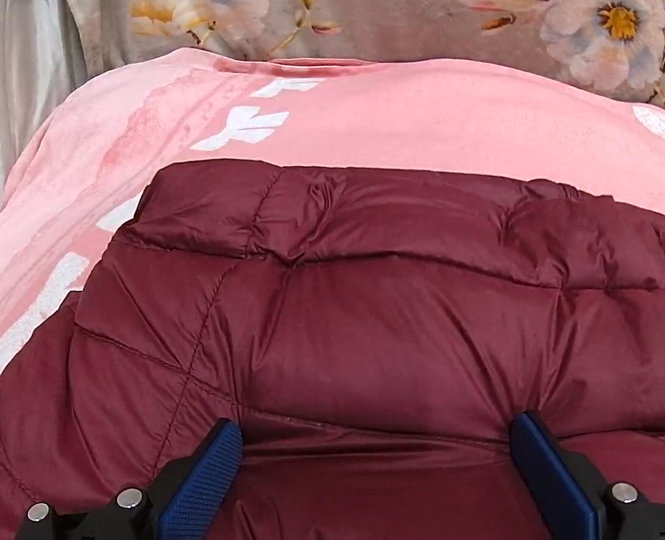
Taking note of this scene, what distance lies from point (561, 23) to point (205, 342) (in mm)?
600

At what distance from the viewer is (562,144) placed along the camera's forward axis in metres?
0.314

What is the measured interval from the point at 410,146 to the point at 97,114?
447 mm

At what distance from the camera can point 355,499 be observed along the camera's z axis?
3.45 inches

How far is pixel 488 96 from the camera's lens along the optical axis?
0.388 meters

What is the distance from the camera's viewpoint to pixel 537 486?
7.5 centimetres

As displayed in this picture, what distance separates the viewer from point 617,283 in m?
0.118

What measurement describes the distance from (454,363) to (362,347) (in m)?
0.030

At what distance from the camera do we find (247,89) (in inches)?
19.51

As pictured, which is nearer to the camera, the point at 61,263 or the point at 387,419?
the point at 387,419

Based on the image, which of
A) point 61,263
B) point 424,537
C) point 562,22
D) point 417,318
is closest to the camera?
point 424,537

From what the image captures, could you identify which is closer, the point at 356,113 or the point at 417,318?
the point at 417,318

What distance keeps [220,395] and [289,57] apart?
59.7cm

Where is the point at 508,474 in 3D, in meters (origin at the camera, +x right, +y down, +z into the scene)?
(0.051, 0.059, 0.088)

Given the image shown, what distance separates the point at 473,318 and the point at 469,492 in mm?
56

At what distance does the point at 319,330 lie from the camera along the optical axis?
0.415 ft

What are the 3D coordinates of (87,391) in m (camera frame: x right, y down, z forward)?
(-0.093, 0.041, 0.112)

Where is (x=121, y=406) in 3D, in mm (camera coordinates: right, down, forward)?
(-76, 45, 110)

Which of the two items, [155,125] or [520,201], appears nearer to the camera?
[520,201]

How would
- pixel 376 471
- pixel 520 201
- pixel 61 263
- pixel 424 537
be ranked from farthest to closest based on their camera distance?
pixel 61 263 → pixel 520 201 → pixel 376 471 → pixel 424 537

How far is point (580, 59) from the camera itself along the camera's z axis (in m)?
0.415

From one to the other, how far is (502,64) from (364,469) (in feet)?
1.953

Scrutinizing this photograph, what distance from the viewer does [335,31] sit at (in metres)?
0.501
